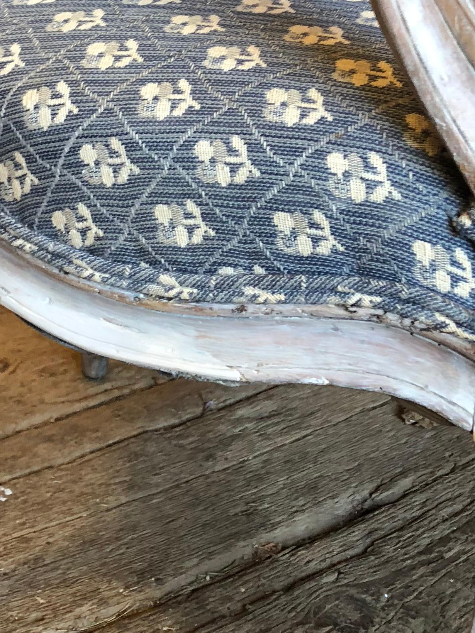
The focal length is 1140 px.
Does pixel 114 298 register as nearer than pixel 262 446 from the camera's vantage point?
Yes

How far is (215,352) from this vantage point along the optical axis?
1.94 ft

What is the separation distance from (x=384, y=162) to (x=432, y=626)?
60cm

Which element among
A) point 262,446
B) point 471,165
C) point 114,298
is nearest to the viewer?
point 471,165

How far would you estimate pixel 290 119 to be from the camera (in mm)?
521

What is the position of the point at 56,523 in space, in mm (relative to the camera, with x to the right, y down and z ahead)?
(-171, 193, 1083)

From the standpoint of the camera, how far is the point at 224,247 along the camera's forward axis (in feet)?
1.78

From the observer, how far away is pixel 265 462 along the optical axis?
1197 mm

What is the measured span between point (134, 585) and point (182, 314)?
0.50 meters

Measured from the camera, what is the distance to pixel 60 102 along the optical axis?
56 cm

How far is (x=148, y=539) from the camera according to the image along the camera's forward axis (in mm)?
1075

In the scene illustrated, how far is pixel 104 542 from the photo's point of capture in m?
1.07

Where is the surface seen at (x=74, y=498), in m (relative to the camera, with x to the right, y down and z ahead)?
(-0.16, 0.17, 1.12)

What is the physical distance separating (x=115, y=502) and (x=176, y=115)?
0.65 meters

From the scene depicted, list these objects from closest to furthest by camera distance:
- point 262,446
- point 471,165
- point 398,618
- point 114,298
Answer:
point 471,165, point 114,298, point 398,618, point 262,446

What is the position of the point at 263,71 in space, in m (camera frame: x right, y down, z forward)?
(0.01, -0.12, 0.54)

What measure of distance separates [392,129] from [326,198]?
0.14 ft

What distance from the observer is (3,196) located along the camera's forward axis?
0.60 metres

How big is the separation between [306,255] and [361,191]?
0.04 meters

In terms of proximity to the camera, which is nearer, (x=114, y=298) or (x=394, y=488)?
(x=114, y=298)

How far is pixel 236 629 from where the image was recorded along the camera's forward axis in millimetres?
987

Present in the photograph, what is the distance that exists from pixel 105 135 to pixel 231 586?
0.59 m
